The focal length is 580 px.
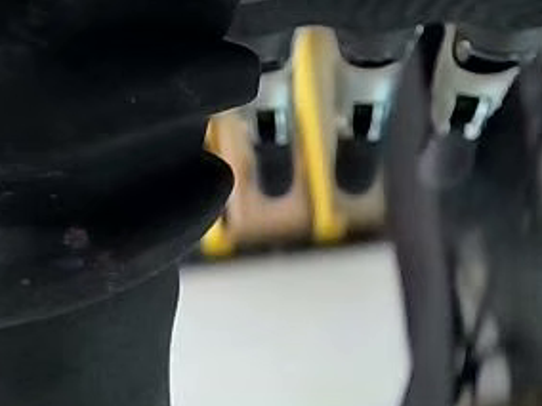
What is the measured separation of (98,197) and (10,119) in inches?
0.44

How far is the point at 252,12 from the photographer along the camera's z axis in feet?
0.28

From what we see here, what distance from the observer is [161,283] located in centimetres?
6.3

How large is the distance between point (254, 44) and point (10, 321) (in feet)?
0.25

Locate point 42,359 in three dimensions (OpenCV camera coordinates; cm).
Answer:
(-2.3, 1.6, 5.6)

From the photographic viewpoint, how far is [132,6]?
0.05 m

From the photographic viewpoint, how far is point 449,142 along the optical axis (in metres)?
0.17

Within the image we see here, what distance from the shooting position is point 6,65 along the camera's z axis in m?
0.05

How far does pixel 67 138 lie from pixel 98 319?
1.9 cm

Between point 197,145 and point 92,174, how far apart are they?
0.01 m

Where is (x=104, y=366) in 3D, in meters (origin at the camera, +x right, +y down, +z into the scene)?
(-0.018, 0.018, 0.060)

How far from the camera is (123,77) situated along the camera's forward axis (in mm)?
53

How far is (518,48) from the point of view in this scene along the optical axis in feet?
0.37

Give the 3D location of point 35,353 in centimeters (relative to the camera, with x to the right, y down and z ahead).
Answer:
(-2.3, 1.5, 5.6)

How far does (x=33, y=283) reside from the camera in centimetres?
5.1

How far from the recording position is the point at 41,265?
0.05 meters

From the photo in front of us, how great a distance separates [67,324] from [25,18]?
28 millimetres
